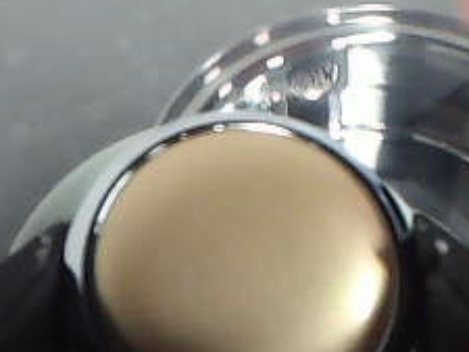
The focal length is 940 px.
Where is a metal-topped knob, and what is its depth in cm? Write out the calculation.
Pixel: (247, 248)
Edges: (94, 273), (397, 273)
Size in pixels = 397 − 94 = 303 px
Physical size ≈ 3.6 cm
Distance = focal length × physical size ÷ size in pixels = 940 × 3.6 ÷ 303 = 11.2 cm
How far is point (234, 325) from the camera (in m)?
0.107
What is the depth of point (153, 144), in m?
0.120
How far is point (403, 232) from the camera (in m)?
0.118
